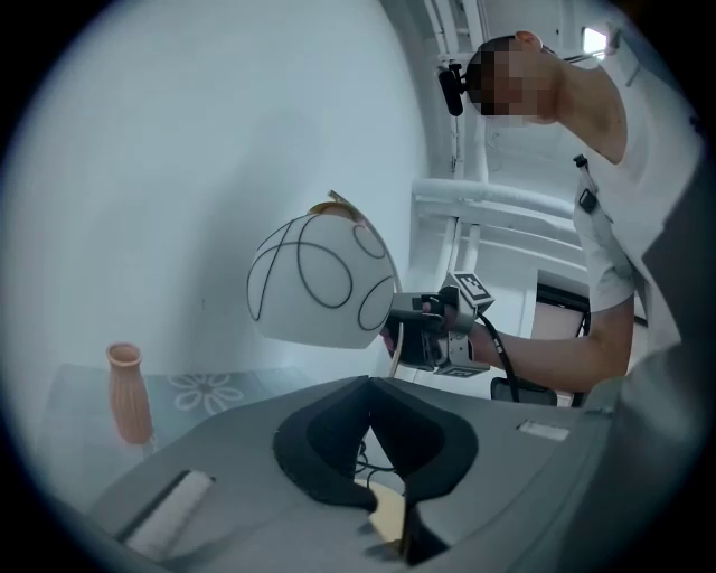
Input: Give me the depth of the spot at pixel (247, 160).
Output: 27.2 centimeters
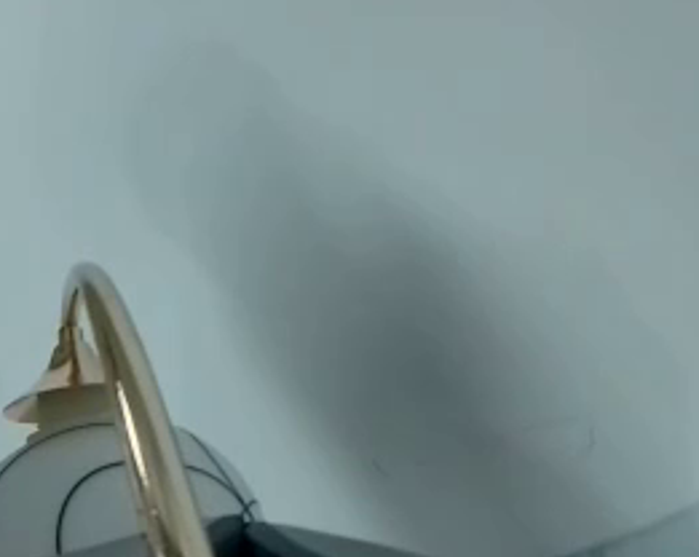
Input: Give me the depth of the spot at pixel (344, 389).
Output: 39.1 centimeters
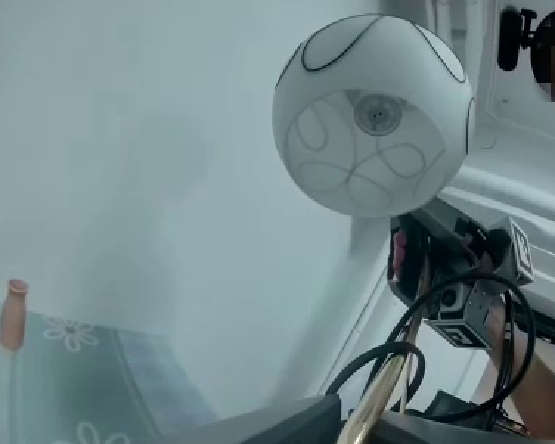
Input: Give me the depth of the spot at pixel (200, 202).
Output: 76.7 centimeters
